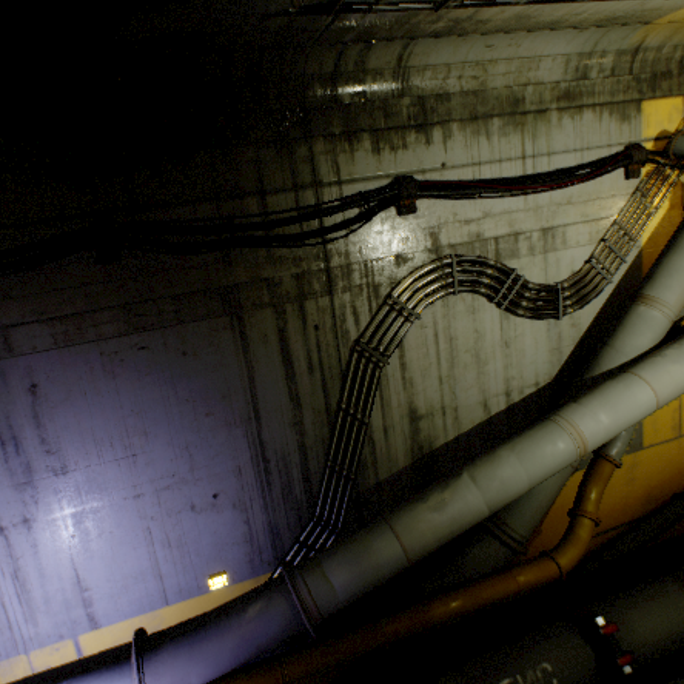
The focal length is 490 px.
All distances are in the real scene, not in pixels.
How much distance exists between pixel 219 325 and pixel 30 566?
116 inches

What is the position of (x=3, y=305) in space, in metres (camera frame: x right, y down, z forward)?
(-2.98, -0.32, 4.08)

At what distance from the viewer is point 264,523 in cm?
540

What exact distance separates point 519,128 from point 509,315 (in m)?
2.08

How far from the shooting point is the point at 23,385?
14.0 feet

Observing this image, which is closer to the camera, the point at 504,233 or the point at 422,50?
the point at 422,50

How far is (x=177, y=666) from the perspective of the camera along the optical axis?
4.06 metres

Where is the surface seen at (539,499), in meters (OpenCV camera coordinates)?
(2.15, 1.72, 5.71)

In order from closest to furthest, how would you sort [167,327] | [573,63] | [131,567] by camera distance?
1. [167,327]
2. [131,567]
3. [573,63]

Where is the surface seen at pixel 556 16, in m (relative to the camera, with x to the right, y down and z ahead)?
(1.94, -2.98, 4.55)

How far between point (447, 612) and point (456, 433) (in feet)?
6.14

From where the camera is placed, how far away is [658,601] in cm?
623

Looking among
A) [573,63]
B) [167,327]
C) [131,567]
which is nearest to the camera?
[167,327]

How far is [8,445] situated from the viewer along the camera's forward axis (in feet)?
14.2

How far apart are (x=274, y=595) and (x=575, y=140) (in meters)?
5.75

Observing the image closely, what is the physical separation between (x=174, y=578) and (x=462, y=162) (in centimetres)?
538

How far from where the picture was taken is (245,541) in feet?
17.6

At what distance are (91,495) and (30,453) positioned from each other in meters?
0.70

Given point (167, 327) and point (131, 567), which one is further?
point (131, 567)

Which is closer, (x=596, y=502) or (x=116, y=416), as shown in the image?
(x=116, y=416)

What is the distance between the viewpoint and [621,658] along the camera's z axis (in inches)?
217

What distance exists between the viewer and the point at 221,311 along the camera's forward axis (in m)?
4.77

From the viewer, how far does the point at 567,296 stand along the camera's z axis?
20.1ft
